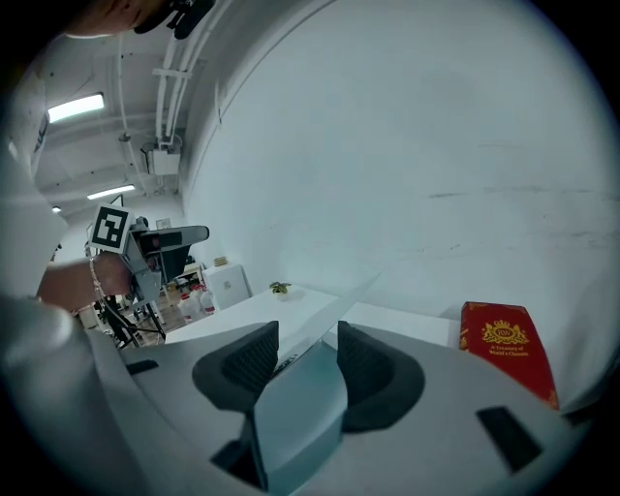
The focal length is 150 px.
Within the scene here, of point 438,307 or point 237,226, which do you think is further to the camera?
point 237,226

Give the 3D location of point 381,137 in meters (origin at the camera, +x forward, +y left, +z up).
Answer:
(0.327, -0.203, 0.314)

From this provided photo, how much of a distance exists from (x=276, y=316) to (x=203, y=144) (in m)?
2.012

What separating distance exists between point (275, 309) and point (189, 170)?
307.4cm

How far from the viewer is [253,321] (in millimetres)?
466

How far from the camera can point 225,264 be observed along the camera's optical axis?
113.0 centimetres

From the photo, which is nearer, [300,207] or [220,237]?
[300,207]

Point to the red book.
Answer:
(506, 343)

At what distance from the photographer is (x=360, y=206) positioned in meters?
0.428

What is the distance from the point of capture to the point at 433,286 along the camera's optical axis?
333 millimetres

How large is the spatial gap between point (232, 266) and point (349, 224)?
3.288 feet

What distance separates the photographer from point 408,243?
14.23 inches

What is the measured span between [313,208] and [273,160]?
0.332 meters

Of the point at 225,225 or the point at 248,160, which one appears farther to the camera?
the point at 225,225

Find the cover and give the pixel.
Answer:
(301, 408)

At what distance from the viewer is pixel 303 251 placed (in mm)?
638

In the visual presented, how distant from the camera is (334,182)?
0.463 m

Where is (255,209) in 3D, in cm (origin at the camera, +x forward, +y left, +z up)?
(82.1, 31.9, 23.0)

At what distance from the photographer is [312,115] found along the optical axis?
43.5cm
